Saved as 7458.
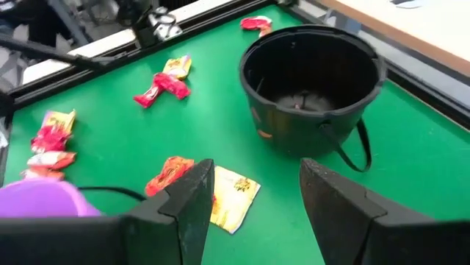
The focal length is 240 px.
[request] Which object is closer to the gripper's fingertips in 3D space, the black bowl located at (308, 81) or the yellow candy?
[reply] the yellow candy
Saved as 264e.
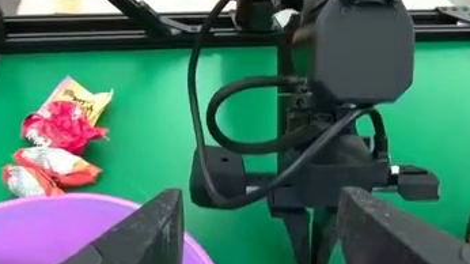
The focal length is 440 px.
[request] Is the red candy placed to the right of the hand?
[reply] no
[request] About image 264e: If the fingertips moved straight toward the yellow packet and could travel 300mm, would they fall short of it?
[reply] yes
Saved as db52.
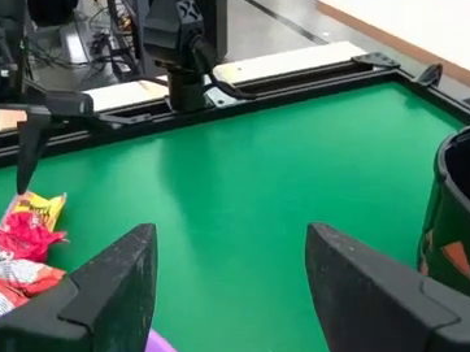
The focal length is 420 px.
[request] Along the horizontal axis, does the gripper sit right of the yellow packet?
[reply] yes
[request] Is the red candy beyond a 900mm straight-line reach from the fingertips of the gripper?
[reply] no
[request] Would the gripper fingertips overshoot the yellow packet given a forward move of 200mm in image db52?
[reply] no
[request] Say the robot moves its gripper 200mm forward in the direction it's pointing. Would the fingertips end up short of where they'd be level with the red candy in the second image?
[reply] yes
